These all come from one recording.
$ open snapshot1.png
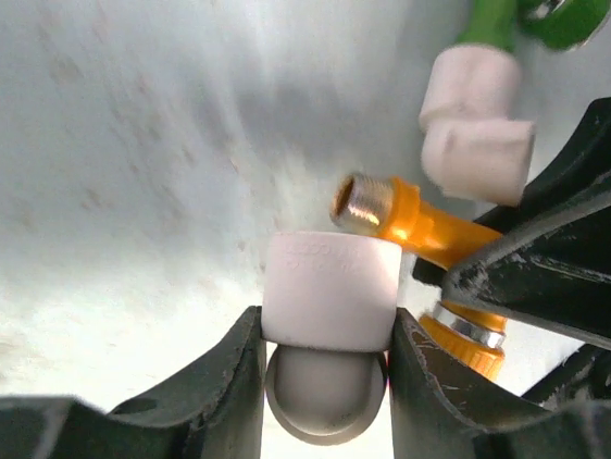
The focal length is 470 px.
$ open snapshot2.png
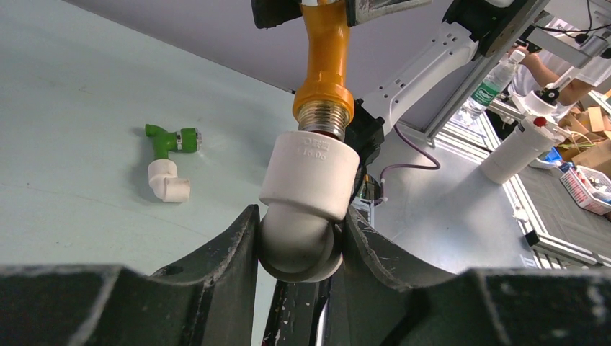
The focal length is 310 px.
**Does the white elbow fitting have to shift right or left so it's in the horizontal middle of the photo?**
Right.

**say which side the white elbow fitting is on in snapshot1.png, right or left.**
Right.

